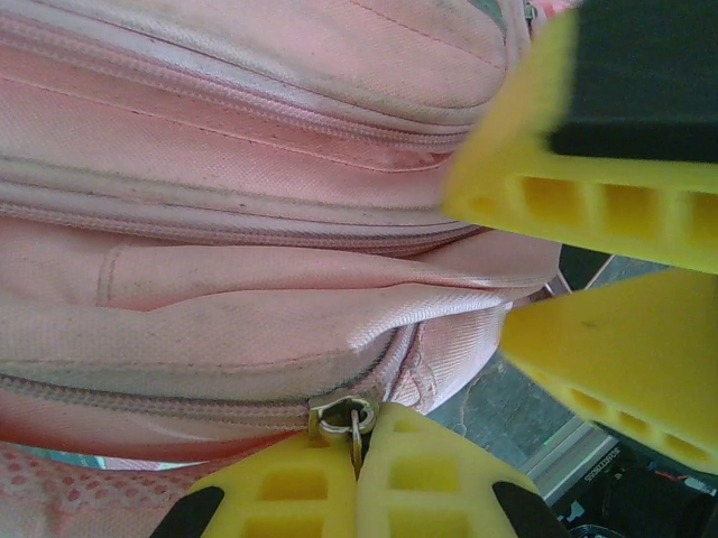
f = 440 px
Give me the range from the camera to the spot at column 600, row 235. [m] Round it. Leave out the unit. 0.07
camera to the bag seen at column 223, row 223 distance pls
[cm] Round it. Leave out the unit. 9
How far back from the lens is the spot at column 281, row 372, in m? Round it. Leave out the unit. 0.08
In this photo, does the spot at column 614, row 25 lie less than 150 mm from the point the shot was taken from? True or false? True.
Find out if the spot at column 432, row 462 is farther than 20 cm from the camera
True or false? False.
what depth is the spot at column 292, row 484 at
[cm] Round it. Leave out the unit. 7
